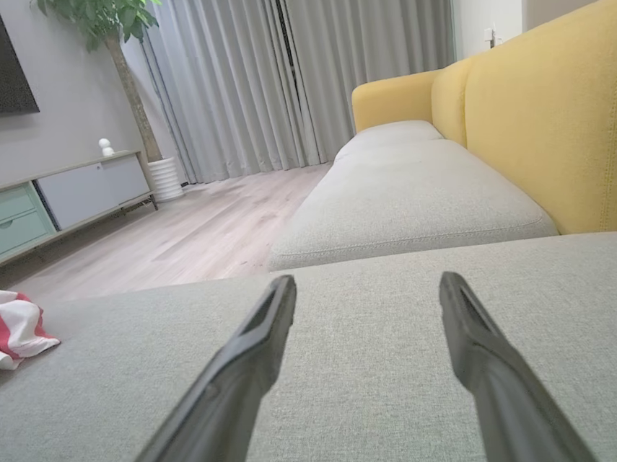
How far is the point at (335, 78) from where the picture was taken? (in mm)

3600 mm.

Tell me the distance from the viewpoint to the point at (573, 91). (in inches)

21 in.

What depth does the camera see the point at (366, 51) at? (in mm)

3451 mm.

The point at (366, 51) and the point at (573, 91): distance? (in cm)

326 cm.

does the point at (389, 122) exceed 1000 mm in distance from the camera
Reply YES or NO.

YES.

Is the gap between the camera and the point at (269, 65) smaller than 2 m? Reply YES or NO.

NO.

